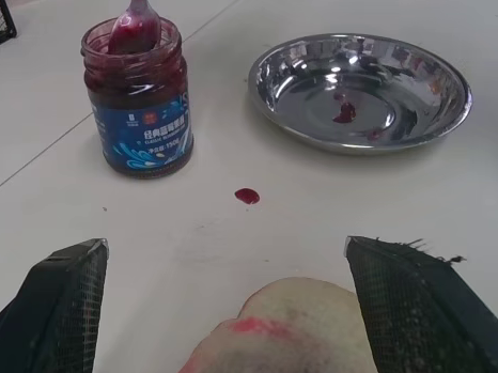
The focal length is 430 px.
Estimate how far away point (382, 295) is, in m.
0.087
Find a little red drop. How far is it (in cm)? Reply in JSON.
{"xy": [247, 195], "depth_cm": 25.2}
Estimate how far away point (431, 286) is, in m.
0.071
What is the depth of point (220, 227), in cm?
23.7
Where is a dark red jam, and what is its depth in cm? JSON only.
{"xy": [137, 99], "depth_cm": 22.3}
